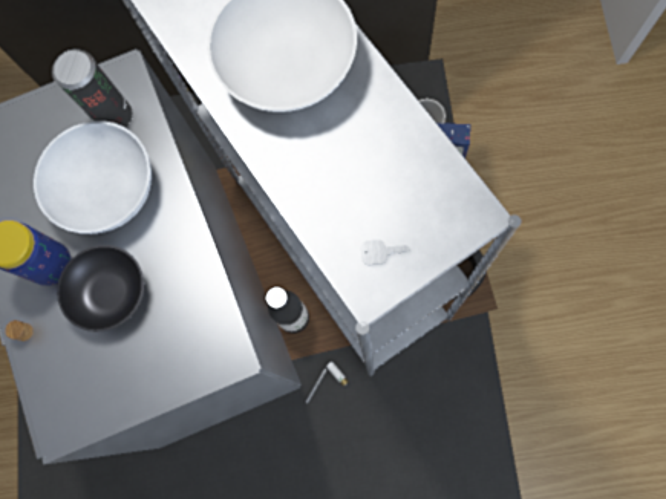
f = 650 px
[request] Which of the bottle at (288, 311) and the bowl at (100, 288) is at the front, depth-wise?
[reply] the bowl
[request] what depth is the can at (91, 88) at
[reply] roughly 31.7 inches
[request] Give me the direct distance from the bottle at (288, 311) to pixel (297, 300).
[reply] roughly 1.4 inches
[request] In this picture, how far from the camera is pixel (429, 106)?
[reply] roughly 50.8 inches
